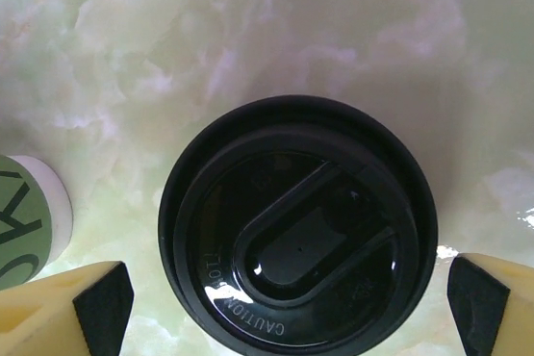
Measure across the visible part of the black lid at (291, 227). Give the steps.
True size: about 8.4 cm
Edges: (159, 227), (436, 227)
Size in the image = 436 - 159 = 277 px
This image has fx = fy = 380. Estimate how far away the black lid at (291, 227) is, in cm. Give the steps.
Distance from the camera = focal length * true size / size in the image = 380 * 8.4 / 277 = 11.5 cm
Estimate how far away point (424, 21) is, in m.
0.132
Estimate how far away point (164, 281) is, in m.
0.176
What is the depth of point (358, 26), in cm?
13.9
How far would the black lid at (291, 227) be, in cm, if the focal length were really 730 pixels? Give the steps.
Distance from the camera = focal length * true size / size in the image = 730 * 8.4 / 277 = 22.1 cm
